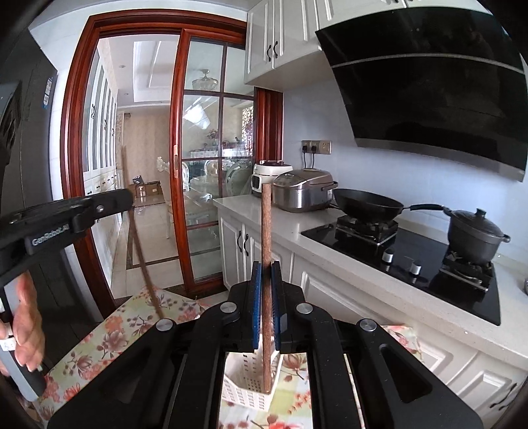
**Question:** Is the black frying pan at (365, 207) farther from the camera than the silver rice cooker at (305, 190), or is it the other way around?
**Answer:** The silver rice cooker.

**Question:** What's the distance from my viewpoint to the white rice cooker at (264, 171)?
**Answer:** ~129.6 centimeters.

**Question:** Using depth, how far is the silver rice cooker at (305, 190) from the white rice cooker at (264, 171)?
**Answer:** ~38.0 centimeters.

